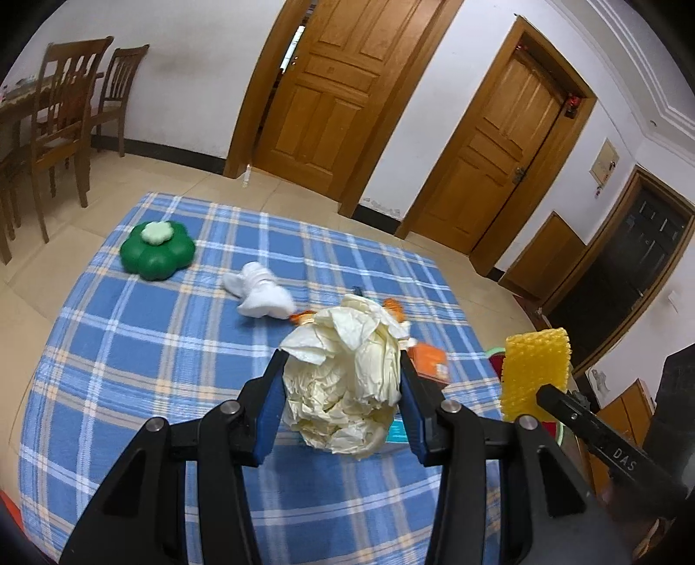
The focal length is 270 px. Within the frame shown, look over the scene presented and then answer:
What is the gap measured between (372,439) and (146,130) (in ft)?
7.609

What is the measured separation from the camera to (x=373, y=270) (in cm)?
42.3

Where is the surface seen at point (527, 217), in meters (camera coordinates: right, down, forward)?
(1.527, -0.579, 1.787)

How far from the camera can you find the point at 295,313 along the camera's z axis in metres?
0.294

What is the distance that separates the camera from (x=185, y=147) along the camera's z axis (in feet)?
4.910

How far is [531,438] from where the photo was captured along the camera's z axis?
5.2cm

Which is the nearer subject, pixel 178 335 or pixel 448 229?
pixel 178 335

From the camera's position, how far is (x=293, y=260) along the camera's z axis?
14.24 inches

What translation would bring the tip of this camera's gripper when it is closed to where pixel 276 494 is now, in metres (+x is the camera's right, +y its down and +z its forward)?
(-0.050, 0.120, 0.020)

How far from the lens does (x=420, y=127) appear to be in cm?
143.8

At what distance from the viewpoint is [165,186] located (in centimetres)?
131.7

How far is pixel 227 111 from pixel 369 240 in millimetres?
1608

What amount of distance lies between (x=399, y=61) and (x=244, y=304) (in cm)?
193.2

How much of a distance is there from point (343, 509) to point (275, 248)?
0.325 meters

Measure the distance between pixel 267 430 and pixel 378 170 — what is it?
71.08 inches

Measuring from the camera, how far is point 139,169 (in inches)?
52.50

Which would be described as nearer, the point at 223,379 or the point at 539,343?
the point at 539,343

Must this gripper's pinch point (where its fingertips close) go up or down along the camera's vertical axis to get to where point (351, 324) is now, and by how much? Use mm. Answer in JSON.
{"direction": "up", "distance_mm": 21}

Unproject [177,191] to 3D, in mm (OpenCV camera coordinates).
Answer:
(-1019, -583, 1324)

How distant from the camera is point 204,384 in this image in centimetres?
19.3

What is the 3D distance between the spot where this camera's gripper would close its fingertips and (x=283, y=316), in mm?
145

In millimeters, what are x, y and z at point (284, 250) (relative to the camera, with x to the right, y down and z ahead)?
(-84, -52, 368)

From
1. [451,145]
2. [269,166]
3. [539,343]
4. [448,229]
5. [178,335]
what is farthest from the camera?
[448,229]

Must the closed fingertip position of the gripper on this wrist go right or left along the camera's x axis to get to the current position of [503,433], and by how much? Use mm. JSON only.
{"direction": "right", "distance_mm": 49}

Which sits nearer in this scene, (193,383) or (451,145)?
(193,383)

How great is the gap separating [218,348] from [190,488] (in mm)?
131

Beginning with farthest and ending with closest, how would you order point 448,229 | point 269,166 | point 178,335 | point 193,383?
1. point 448,229
2. point 269,166
3. point 178,335
4. point 193,383
